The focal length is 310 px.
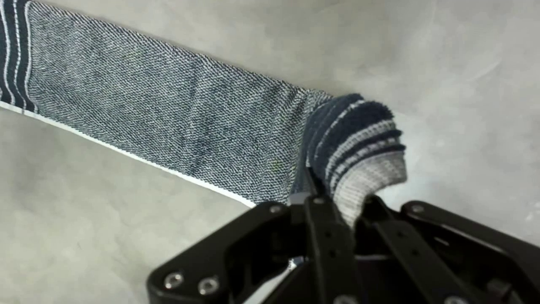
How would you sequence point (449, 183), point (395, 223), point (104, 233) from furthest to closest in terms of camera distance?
point (104, 233) → point (449, 183) → point (395, 223)

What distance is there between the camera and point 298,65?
329 millimetres

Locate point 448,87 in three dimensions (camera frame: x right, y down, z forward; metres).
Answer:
(0.172, -0.064, 0.299)

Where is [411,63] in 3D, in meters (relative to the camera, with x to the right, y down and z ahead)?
(0.138, -0.088, 0.302)

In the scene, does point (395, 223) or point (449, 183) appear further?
point (449, 183)

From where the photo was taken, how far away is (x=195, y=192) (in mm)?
404

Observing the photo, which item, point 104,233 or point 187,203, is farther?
point 104,233

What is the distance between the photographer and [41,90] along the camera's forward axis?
412 millimetres

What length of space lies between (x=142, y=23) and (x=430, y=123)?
1.106 feet

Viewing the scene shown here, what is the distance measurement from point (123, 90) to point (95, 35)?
7.2 centimetres

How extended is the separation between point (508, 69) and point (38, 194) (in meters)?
0.62

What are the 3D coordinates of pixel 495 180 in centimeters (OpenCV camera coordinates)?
(22.6, 2.7, 30.9)

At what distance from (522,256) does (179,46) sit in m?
0.35

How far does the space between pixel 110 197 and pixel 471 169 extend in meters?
0.45

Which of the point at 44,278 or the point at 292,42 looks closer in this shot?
the point at 292,42

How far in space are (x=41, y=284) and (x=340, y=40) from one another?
0.61 meters

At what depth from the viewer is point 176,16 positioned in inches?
13.79

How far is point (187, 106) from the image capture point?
0.36m

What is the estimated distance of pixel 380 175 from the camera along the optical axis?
0.13m

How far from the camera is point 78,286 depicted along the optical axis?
0.51 metres

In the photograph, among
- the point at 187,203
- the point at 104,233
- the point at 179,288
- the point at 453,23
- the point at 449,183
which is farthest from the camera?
the point at 104,233

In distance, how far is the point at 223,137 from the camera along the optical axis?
36.2 cm

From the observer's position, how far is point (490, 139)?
0.30m
